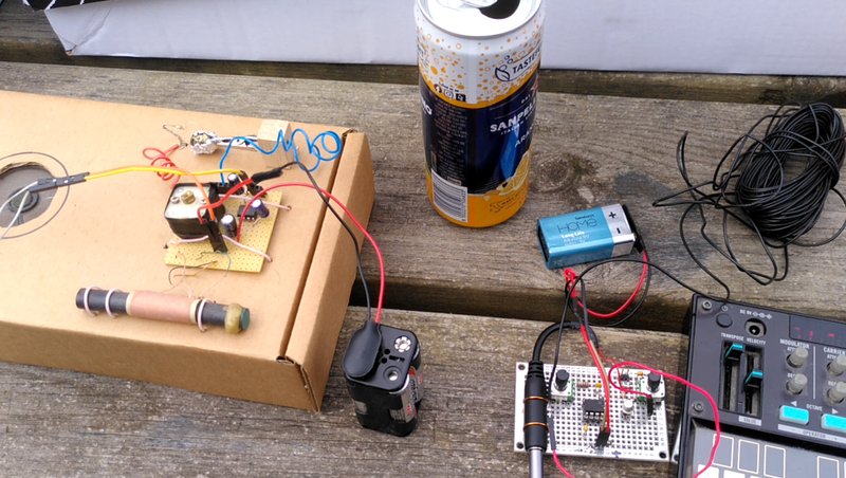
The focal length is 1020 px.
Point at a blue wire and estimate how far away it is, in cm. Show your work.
Pixel: (290, 145)
Edges: (223, 151), (341, 144)
Span in pixels = √((341 − 223)² + (151 − 144)²) = 118 px
Actual span ≈ 5.9 cm
Distance = focal length × actual span / span in pixels = 1020 × 5.9 / 118 = 51.0 cm
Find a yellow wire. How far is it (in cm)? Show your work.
Pixel: (157, 170)
Edges: (86, 177), (239, 170)
Span in pixels = √((239 − 86)² + (177 − 170)²) = 153 px
Actual span ≈ 7.5 cm
Distance = focal length × actual span / span in pixels = 1020 × 7.5 / 153 = 50.0 cm
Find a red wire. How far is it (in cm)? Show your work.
Pixel: (353, 221)
Edges: (265, 187), (384, 273)
Span in pixels = √((384 − 265)² + (273 − 187)²) = 147 px
Actual span ≈ 6.8 cm
Distance = focal length × actual span / span in pixels = 1020 × 6.8 / 147 = 47.2 cm
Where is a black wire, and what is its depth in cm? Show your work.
Pixel: (348, 232)
Edges: (297, 162), (371, 316)
Span in pixels = √((371 − 297)² + (316 − 162)²) = 171 px
Actual span ≈ 8.2 cm
Distance = focal length × actual span / span in pixels = 1020 × 8.2 / 171 = 48.9 cm
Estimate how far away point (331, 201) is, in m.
0.501
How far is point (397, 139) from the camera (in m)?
0.580
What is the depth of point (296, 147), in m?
0.515
